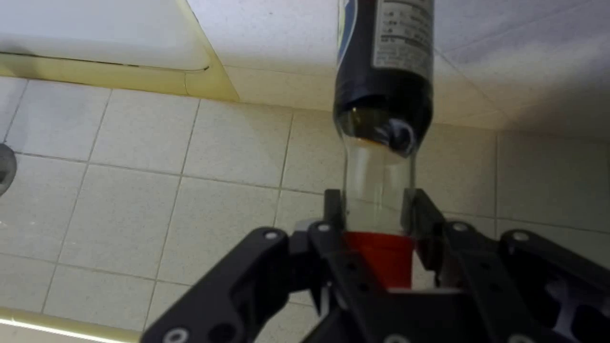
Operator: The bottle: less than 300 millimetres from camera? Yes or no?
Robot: Yes
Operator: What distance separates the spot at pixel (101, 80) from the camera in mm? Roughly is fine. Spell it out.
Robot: Three hundred ninety-six millimetres
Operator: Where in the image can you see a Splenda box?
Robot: Not in this picture
